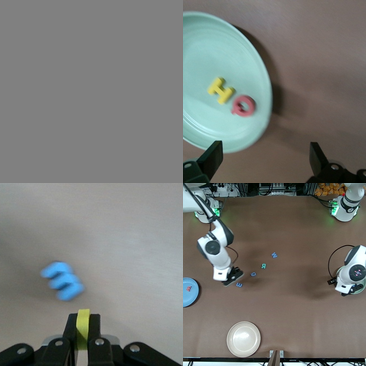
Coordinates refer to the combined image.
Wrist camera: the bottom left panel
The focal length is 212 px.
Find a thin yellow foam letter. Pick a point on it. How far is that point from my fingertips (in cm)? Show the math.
Where the fingertips would meet: at (84, 324), depth ≈ 16.4 cm
Thin yellow foam letter: at (83, 327), depth ≈ 13.9 cm
Ahead = object depth − fingertip depth = 13.9 − 16.4 = -2.5 cm
Right of the fingertips ≈ 0.1 cm
Down from the fingertips ≈ -0.7 cm
Straight-line distance = √(ahead² + right² + down²) = √((-2.5)² + 0.1² + (-0.7)²) = 2.6 cm
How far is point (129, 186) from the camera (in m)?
0.219
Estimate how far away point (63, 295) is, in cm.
20.9
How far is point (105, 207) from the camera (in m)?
0.217
